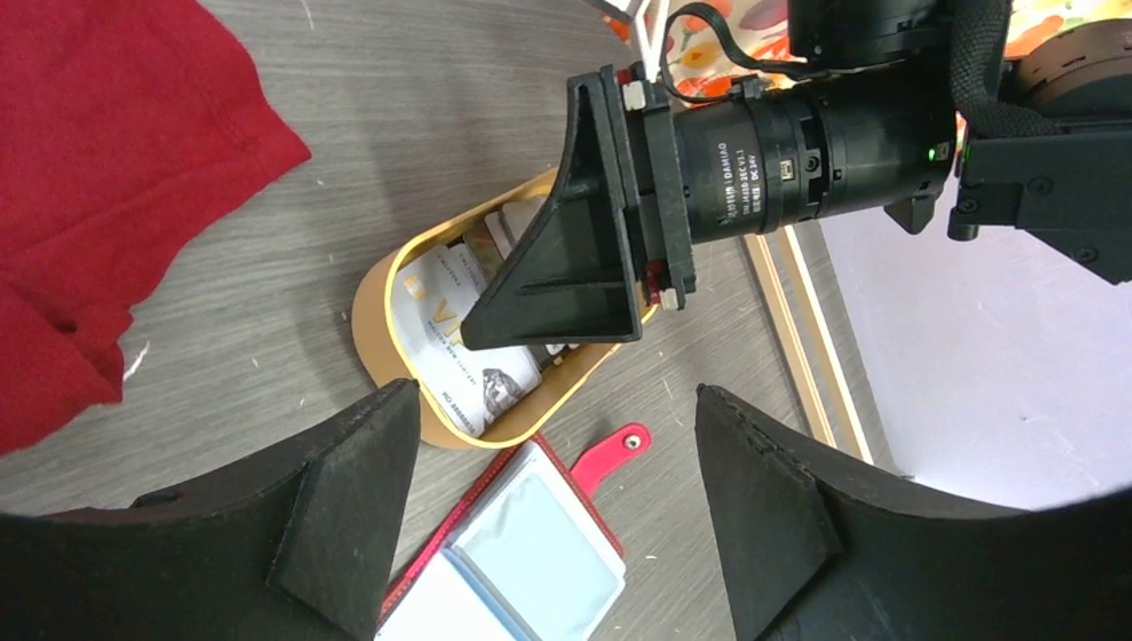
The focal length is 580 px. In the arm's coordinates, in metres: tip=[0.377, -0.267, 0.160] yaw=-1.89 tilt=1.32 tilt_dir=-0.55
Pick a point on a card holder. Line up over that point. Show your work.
Card holder: pixel (534, 562)
Spot straight below the gripper: (337, 450)
Error right in the image ≈ 0.096 m
Error up in the image ≈ -0.046 m
Image right, in the arm's axes = (cos(yaw), sin(yaw)) = (cos(-1.89), sin(-1.89)) = (-0.314, -0.949)
Image up, in the arm's axes = (-sin(yaw), cos(yaw)) = (0.949, -0.314)
Move = error right × image right + error up × image up = 0.096 × (-0.314, -0.949) + (-0.046) × (0.949, -0.314) = (-0.074, -0.077) m
Goal = tip + move = (0.377, -0.267) + (-0.074, -0.077) = (0.303, -0.344) m
Length of the move = √((-0.074)² + (-0.077)²) = 0.107 m
Lined up to begin with (within 0.02 m)? 0.107 ≥ 0.02, so no
